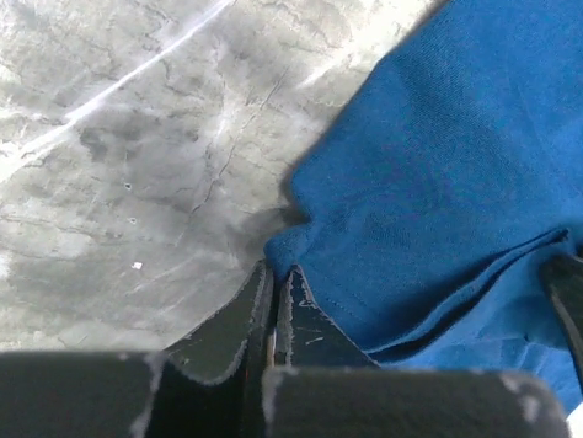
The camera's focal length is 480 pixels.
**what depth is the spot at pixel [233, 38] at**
That's 0.118 m.

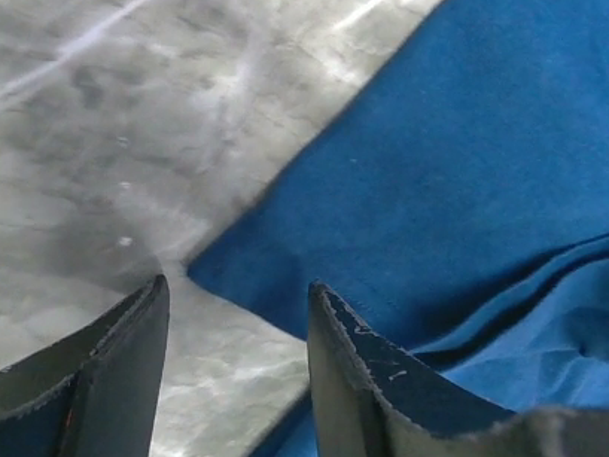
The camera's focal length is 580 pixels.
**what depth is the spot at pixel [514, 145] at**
That's 0.157 m.

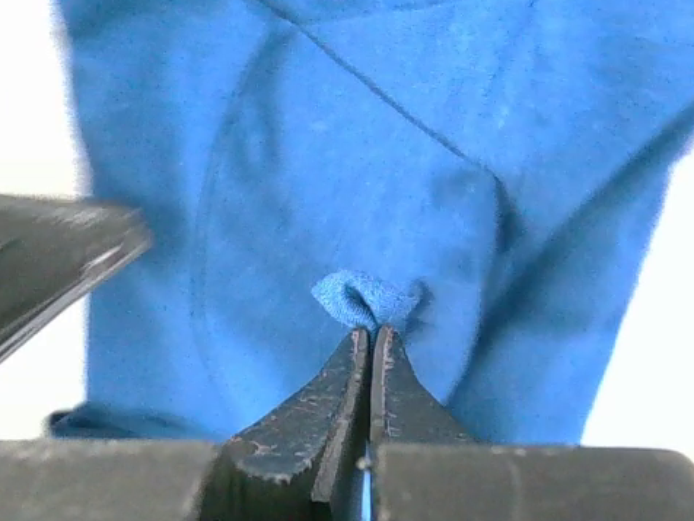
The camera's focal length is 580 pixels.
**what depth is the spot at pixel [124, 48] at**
That's 0.207 m.

